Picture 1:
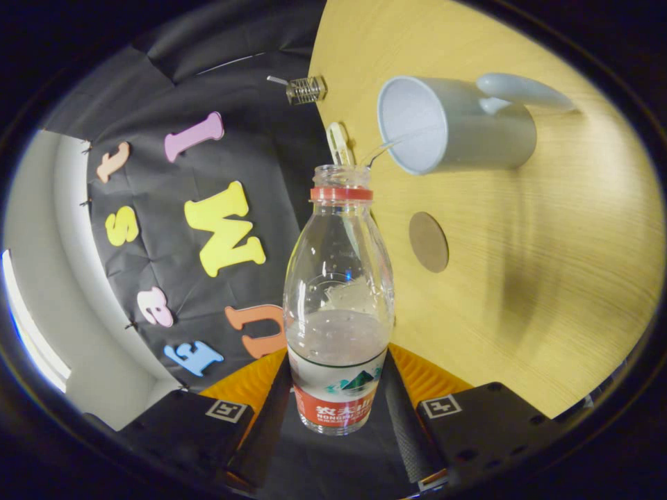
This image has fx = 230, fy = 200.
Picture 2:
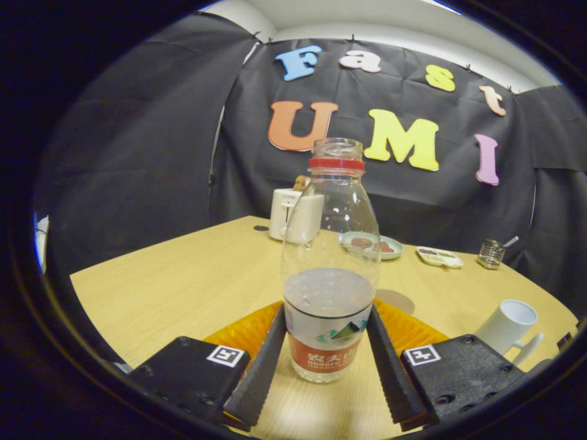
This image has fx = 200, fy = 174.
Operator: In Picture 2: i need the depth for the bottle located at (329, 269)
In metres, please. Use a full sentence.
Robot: The bottle located at (329, 269) lies at roughly 0.10 meters from the camera.
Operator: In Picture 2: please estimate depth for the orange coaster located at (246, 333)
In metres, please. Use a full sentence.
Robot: From the lens, the orange coaster located at (246, 333) is about 0.10 meters away.
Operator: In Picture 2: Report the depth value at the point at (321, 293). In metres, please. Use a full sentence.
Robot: The camera is separated from the point at (321, 293) by 0.10 meters.
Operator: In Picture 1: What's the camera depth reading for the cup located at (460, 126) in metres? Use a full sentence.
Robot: In camera coordinates, the cup located at (460, 126) has a depth of 0.09 meters.
